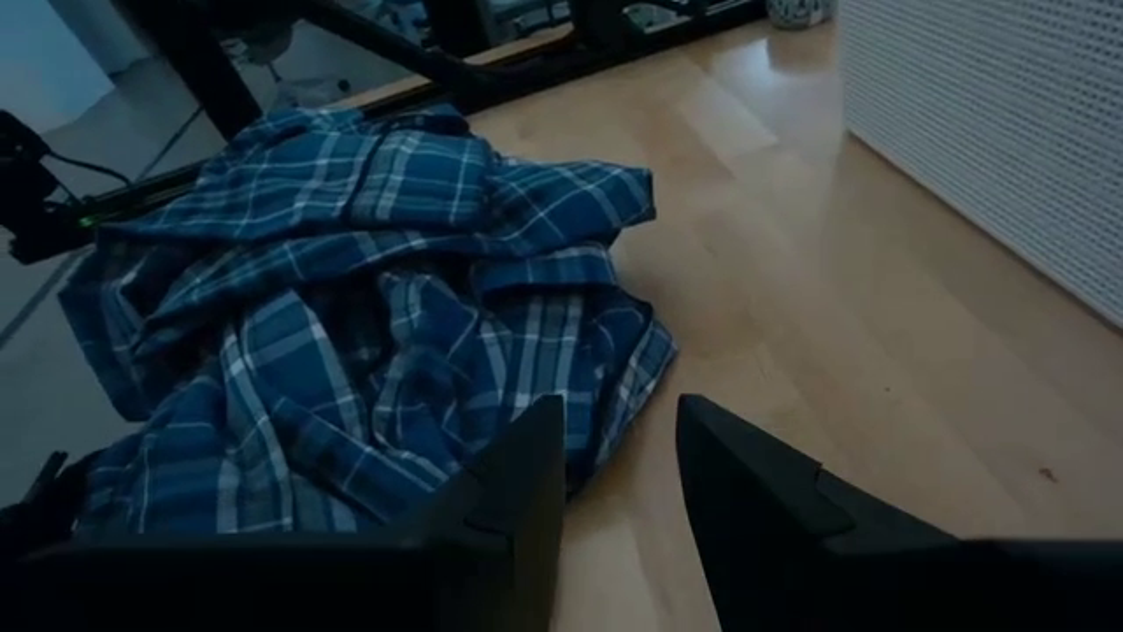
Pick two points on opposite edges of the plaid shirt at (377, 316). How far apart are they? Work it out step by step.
Real span ≈ 27.6 cm
Endpoints: (73, 335), (642, 301)
Span in the image = √((642 - 73)² + (335 - 301)²) = 570 px
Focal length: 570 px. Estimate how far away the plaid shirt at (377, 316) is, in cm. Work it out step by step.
Depth = focal length · real span / span in the image = 570 · 27.6 / 570 = 27.6 cm
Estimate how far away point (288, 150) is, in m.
0.299
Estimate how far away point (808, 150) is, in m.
0.422
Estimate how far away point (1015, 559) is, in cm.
3.5
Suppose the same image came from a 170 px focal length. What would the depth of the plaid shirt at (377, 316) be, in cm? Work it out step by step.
Depth = focal length · real span / span in the image = 170 · 27.6 / 570 = 8.2 cm
